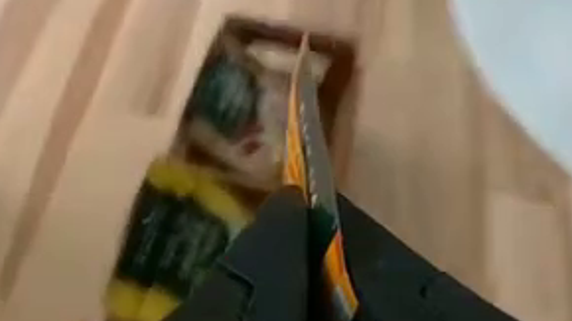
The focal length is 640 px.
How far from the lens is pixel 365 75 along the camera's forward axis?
377 millimetres

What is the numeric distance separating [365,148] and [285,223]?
263 millimetres

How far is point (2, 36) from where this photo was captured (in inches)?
14.47

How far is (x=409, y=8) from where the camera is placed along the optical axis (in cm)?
41.4

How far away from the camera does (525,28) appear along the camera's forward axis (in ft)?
1.345

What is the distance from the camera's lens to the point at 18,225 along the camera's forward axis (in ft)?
0.994

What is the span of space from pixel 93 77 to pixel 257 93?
4.54 inches

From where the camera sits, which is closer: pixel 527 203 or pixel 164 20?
pixel 527 203

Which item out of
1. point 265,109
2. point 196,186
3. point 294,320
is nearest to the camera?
point 294,320

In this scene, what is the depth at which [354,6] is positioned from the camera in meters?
0.410

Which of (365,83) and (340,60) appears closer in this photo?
(340,60)

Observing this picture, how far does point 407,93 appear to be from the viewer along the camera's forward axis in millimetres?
374

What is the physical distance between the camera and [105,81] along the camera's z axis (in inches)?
14.03

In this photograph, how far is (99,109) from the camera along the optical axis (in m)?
0.345

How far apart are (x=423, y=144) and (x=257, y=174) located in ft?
0.378

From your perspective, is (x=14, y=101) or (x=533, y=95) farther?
(x=533, y=95)

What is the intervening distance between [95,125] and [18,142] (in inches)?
1.58

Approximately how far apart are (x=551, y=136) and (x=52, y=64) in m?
0.286

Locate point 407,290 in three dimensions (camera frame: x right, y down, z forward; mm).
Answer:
(13, 14, 72)

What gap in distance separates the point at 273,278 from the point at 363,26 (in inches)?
13.61

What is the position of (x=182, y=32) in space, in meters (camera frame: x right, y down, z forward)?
(-0.063, -0.078, 0.383)

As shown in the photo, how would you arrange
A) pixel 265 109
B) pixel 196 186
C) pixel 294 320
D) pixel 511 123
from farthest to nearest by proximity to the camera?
pixel 511 123 > pixel 265 109 > pixel 196 186 > pixel 294 320

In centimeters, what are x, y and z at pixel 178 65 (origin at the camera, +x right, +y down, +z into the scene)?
(-6.3, -5.5, 36.8)
